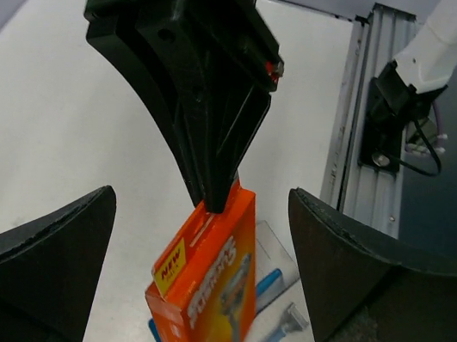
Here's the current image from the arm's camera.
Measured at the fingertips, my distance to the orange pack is 77 mm.
